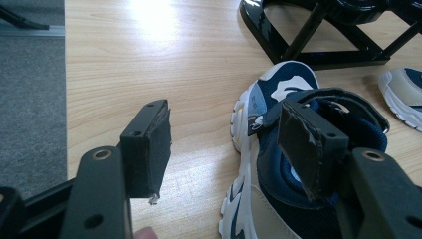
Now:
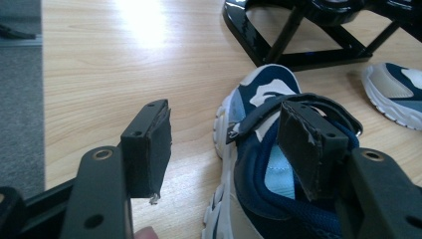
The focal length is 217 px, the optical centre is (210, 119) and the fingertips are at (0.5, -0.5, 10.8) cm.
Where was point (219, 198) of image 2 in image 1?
[238, 190]
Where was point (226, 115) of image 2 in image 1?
[245, 108]
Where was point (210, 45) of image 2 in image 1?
[227, 40]
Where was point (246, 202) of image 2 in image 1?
[273, 192]
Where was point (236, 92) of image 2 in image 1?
[255, 86]
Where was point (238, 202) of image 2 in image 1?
[261, 193]
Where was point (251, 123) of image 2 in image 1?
[276, 116]
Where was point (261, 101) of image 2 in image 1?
[282, 95]
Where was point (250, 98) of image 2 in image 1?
[271, 92]
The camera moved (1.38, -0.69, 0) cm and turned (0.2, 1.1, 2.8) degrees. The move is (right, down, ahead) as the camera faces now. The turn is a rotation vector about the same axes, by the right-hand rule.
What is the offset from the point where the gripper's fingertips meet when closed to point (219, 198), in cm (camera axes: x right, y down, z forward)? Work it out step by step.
In image 1: (238, 190)
Lens distortion: small
With the camera's turn undone = (238, 190) rotated by (-0.2, -1.1, -2.8) degrees = (237, 189)
Shift in x = 237 − 219 = 18 px
Pixels from centre = 237 − 210 = 27 px
Depth = (focal length × move right − pixels from centre × move ahead) / shift = (217 × 1.38 − 27 × 0) / 18 = (299.46 − 0) / 18 = 299.46 / 18 = 16.6 cm
Right of the camera = (x − centre x) × depth / focal length = (219 − 210) × 16.6 / 217 = 0.7 cm
Down from the camera = (y − centre y) × depth / focal length = (198 − 119) × 16.6 / 217 = 6.0 cm
From the fingertips = (right, down, depth) − fingertips = (0.7, 6.0, 16.6) − (0.5, -0.5, 10.8) = (0.2, 6.5, 5.8) cm
Between the fingers? no
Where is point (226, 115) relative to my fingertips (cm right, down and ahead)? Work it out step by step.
In image 1: (245, 108)
Lens distortion: small
With the camera's turn undone = (245, 108) rotated by (-0.2, -1.1, -2.8) degrees = (240, 107)
Shift in x = 240 − 226 = 14 px
Pixels from centre = 240 − 210 = 30 px
Depth = (focal length × move right − pixels from centre × move ahead) / shift = (217 × 1.38 − 30 × 0) / 14 = (299.46 − 0) / 14 = 299.46 / 14 = 21.4 cm
Right of the camera = (x − centre x) × depth / focal length = (226 − 210) × 21.4 / 217 = 1.6 cm
Down from the camera = (y − centre y) × depth / focal length = (115 − 119) × 21.4 / 217 = -0.4 cm
From the fingertips = (right, down, depth) − fingertips = (1.6, -0.4, 21.4) − (0.5, -0.5, 10.8) = (1.1, 0.1, 10.6) cm
Between the fingers? no
